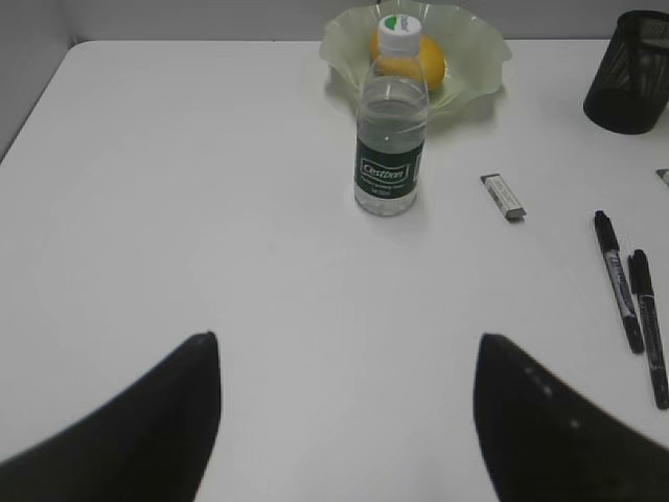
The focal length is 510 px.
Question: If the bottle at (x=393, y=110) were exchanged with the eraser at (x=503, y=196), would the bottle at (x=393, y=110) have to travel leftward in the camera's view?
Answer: no

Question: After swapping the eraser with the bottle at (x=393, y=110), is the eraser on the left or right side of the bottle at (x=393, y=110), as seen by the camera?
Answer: left

